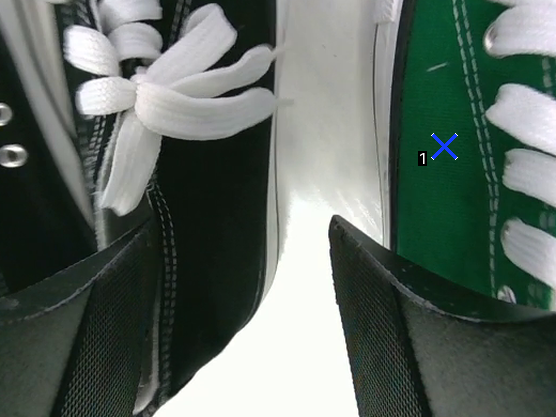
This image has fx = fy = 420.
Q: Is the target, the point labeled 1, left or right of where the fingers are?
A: Right.
